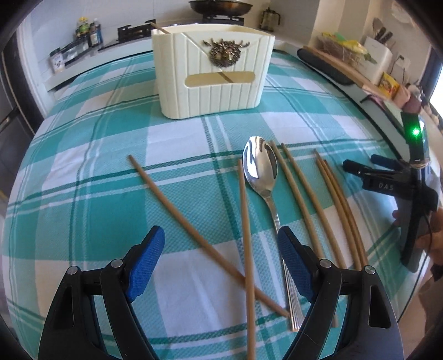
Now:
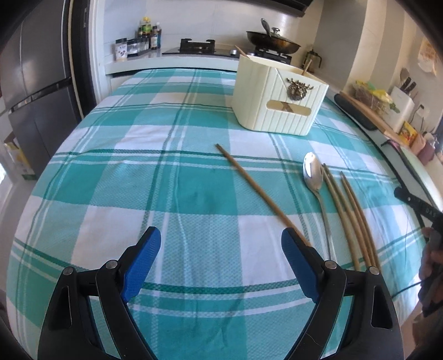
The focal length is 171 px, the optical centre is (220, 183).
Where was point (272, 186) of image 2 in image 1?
[196, 202]
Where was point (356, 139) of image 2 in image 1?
[329, 98]
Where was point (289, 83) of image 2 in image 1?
[209, 46]
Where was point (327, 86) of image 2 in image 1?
[272, 38]
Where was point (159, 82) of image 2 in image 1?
[92, 84]
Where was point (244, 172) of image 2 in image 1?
[158, 189]
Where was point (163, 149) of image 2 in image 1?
[78, 179]
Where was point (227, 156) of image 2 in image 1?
[139, 170]
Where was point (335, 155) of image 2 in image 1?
[300, 126]
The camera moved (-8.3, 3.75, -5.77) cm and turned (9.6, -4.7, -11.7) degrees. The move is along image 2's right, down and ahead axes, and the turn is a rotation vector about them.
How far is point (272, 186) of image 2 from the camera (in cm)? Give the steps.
Match in image 1: (196, 202)
Lens distortion: small
Without the rotation = (196, 202) rotated by (-9.6, 4.7, 11.7) degrees = (203, 227)
Shift in x = 203 - 272 = -69 px
Pixels from centre = 203 - 220 = -17 px
Depth = (focal length * move right - pixels from centre * move ahead) / shift = (171 * (-8.3) - (-17) * (-5.77)) / (-69) = (-1419.3 - 98.09) / (-69) = -1517.39 / (-69) = 22.0 cm
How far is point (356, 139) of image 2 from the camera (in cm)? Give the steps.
Match in image 1: (329, 98)
Lens distortion: too large to triangulate
Estimated depth ~ 39.1 cm
